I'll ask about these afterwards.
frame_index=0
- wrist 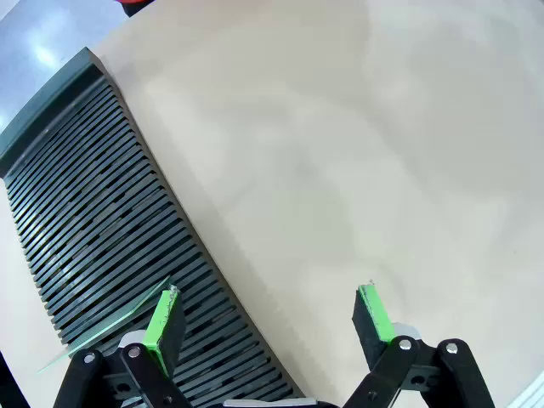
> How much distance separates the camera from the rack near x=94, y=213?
23.9 cm
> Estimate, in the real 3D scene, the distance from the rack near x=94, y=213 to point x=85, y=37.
186.2 cm
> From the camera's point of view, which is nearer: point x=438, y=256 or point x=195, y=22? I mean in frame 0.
point x=438, y=256
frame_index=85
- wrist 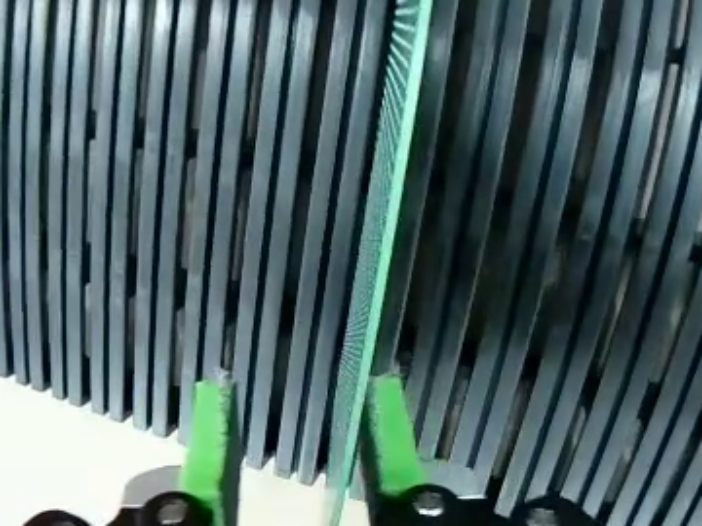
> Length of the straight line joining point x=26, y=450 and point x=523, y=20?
23.5 cm
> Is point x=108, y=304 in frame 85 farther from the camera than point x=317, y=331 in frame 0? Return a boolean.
false
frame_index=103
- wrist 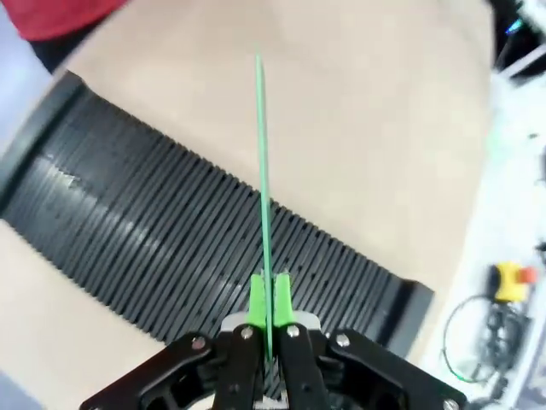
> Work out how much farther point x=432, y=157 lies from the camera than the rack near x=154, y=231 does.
11.6 cm
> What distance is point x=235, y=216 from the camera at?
29.9 cm
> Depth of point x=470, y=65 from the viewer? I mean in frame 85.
15.1 cm
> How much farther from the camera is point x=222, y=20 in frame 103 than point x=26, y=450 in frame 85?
12.0 cm
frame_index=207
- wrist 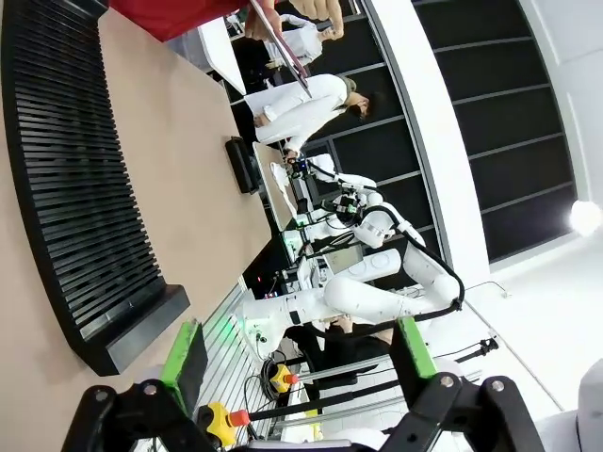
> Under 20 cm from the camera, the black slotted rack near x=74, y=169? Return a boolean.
false
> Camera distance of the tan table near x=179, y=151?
63.5 cm
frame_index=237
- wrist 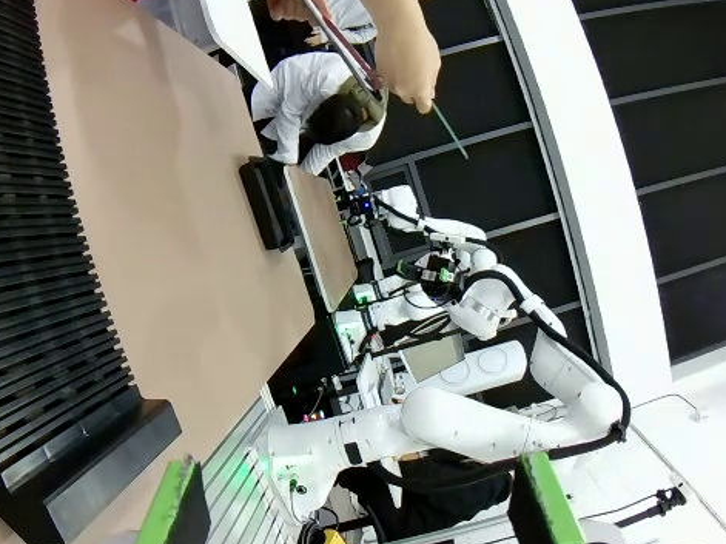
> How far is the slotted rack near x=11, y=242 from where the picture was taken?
30.9 cm
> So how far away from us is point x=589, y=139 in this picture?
463.7 cm
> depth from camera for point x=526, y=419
101.2 cm
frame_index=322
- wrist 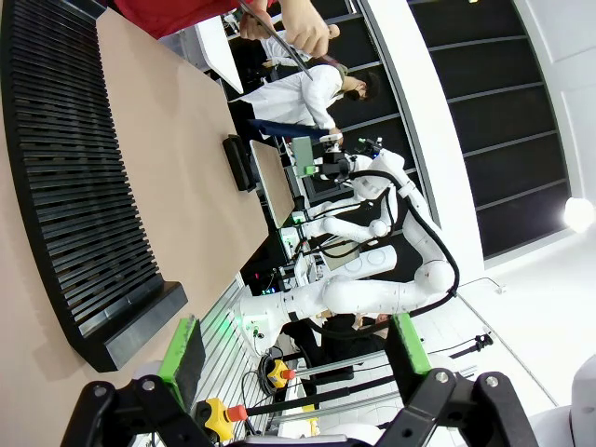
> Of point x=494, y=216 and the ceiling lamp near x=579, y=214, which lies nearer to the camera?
the ceiling lamp near x=579, y=214
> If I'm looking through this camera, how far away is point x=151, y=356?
36.3 cm
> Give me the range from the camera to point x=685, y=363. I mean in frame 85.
15.7 cm
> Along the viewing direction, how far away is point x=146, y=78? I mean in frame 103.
33.2 cm
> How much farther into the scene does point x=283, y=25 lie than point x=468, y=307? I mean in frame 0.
5.1 cm
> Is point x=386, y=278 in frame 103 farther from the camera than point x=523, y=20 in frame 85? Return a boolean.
true
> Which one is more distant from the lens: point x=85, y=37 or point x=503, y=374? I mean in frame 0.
point x=85, y=37
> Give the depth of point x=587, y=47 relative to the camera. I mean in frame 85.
14.3 cm
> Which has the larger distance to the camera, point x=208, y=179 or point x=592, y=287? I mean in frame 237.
point x=592, y=287
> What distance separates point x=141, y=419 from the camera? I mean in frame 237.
37.0 cm
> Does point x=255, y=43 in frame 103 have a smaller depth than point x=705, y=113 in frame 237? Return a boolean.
true
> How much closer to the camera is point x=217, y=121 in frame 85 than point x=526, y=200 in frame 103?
45.4 cm
